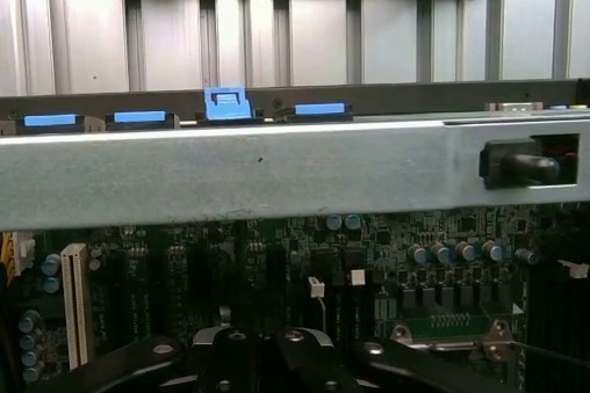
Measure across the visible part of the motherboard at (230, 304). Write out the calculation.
True size ≈ 27.2 cm
Opposite edges: (19, 310), (525, 296)
Size in pixels = √((525 − 19)² + (310 − 296)²) = 506 px
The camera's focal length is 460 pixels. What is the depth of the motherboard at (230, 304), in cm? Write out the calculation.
Distance = focal length × true size ÷ size in pixels = 460 × 27.2 ÷ 506 = 24.7 cm
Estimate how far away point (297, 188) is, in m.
0.08
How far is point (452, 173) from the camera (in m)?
0.09
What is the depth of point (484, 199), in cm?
8.7
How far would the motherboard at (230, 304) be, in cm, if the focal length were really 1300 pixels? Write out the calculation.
Distance = focal length × true size ÷ size in pixels = 1300 × 27.2 ÷ 506 = 69.9 cm
